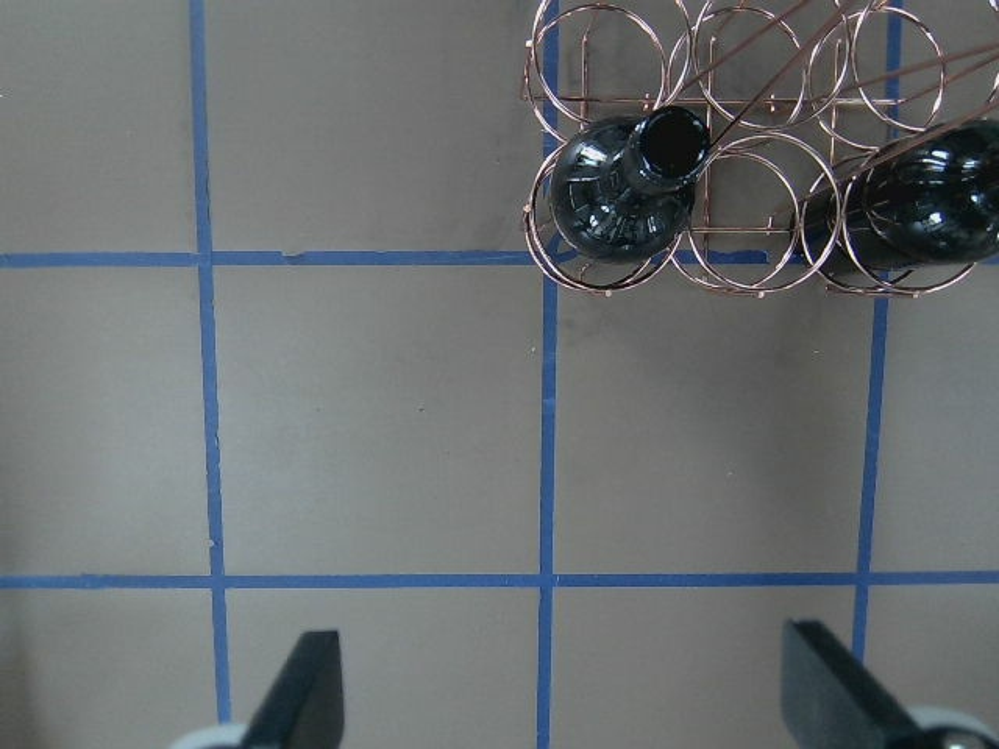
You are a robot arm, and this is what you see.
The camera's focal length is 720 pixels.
the bottle at (598,191) left or right of hand: right
Aim at the bottle at (598,191) image vertical direction: up
TCP advance needed to reach the bottle at (598,191): 0.187 m
